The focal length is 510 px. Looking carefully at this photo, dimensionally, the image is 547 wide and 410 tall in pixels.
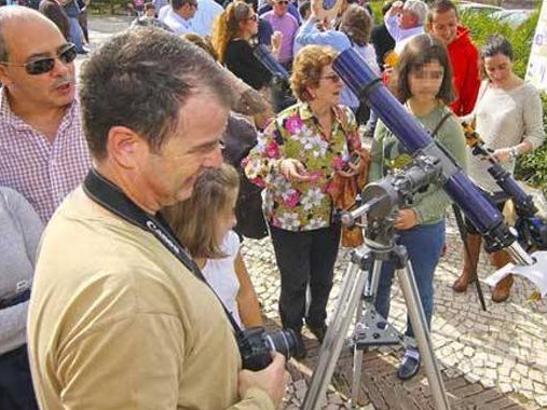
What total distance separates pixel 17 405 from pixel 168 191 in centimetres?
104

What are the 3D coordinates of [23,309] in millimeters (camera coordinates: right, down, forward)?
(-807, 343, 1790)

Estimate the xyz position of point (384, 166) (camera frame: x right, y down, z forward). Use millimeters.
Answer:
(664, -227, 2977)

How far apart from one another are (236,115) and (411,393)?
2165 mm

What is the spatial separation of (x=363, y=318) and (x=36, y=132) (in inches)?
66.4

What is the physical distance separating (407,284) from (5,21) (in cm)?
199

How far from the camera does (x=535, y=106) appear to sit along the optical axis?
3692mm

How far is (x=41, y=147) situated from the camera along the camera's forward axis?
2.35 m

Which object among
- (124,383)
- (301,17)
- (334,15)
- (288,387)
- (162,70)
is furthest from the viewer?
(301,17)

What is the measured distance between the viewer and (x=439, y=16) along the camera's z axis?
4534mm

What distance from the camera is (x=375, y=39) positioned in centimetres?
835

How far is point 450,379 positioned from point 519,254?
1903 mm

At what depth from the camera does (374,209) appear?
1.71 metres

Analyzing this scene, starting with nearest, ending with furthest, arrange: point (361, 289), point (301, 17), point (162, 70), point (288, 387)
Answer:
point (162, 70), point (361, 289), point (288, 387), point (301, 17)

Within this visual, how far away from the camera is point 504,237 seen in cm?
172

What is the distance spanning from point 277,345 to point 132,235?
83cm

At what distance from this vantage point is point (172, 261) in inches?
43.4

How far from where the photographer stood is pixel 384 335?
7.91 ft

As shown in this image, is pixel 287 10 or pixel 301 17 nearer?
pixel 287 10

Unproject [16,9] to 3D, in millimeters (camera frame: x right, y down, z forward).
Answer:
(-1081, -835, 2377)

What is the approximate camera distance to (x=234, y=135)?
3402 millimetres

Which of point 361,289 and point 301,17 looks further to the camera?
point 301,17
